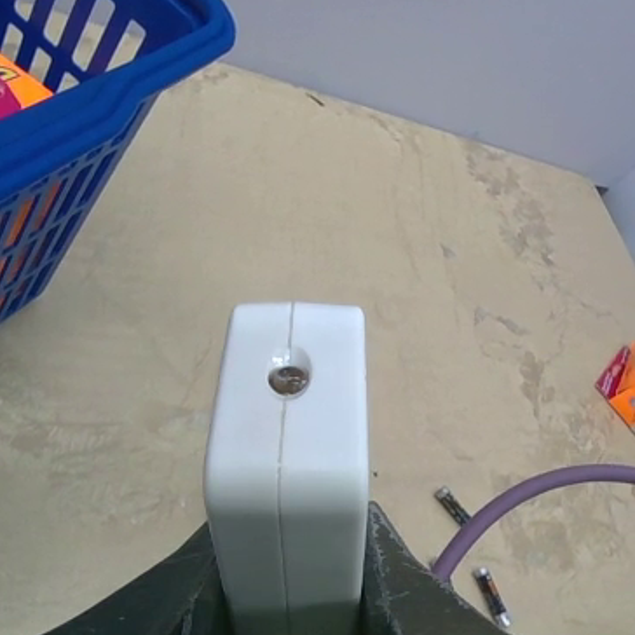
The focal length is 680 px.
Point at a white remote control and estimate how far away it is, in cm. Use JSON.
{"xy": [286, 475], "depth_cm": 7.7}
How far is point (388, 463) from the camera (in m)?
0.486
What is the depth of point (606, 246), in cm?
82.9
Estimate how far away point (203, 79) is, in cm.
57.8
